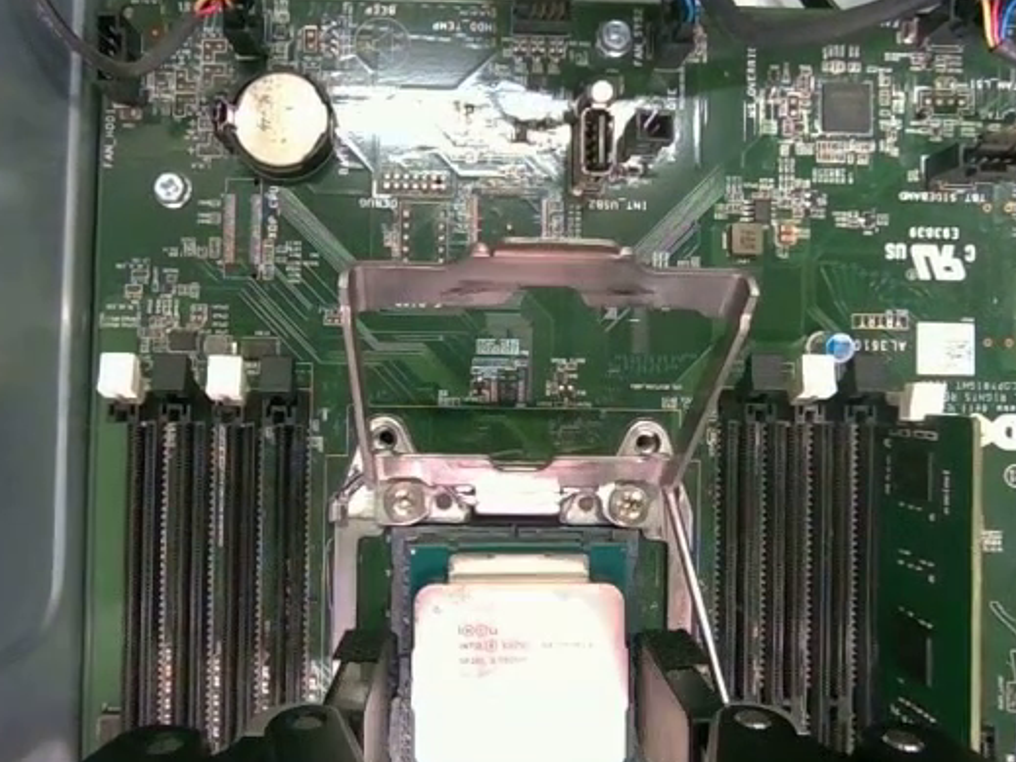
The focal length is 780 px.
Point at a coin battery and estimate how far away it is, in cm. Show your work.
Position in the image: (280, 120)
Endpoints: (250, 77), (304, 175)
Size in pixels = √((304 − 250)² + (175 − 77)²) = 112 px
Actual size ≈ 2.3 cm
Depth = focal length × actual size ÷ size in pixels = 780 × 2.3 ÷ 112 = 16.0 cm
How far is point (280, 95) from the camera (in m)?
0.162
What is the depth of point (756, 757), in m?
0.095
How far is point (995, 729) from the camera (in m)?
0.167
